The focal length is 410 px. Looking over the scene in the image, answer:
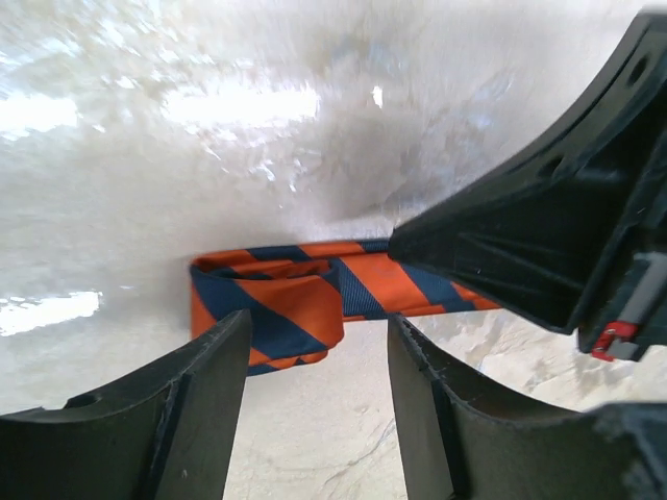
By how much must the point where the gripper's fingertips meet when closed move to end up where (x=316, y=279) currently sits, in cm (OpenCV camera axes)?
(-0.2, -1.3, 3.0)

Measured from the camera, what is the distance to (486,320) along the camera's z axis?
11.07 inches

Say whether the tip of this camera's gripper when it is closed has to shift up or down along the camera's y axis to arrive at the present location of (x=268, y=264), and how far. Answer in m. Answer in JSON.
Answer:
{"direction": "up", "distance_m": 0.019}

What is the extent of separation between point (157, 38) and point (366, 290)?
15.2 centimetres

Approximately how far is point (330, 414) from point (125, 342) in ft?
0.407

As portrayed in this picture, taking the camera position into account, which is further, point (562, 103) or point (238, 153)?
point (562, 103)

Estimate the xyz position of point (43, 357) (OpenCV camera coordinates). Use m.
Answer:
(-0.130, 0.046, 0.176)

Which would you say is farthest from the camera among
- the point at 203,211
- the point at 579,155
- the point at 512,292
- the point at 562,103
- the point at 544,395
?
the point at 544,395

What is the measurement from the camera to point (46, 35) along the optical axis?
152mm

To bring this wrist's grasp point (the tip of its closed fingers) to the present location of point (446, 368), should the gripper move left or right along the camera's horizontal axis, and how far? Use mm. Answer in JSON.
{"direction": "right", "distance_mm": 33}

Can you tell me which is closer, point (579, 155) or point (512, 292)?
point (579, 155)

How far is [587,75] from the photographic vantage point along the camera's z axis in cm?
26.9

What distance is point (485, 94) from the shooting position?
0.781ft

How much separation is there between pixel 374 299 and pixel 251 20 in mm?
150

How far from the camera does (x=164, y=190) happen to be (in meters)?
0.180

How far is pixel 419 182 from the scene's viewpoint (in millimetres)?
234

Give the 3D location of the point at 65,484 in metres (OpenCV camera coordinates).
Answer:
(-0.036, 0.030, 0.052)

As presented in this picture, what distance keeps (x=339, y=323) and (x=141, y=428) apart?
132 mm

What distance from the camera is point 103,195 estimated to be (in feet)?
0.562

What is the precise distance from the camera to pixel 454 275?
174mm

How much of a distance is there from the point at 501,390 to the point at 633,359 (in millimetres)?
86

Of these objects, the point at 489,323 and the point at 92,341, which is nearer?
the point at 92,341

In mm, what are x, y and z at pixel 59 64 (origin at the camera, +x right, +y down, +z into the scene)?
(-109, -73, 155)

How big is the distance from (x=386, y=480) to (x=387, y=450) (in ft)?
0.081

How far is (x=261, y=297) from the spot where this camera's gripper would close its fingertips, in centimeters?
3.4

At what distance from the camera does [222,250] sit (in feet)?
0.646

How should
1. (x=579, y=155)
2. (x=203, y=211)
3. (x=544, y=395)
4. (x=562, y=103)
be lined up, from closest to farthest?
(x=579, y=155) → (x=203, y=211) → (x=562, y=103) → (x=544, y=395)
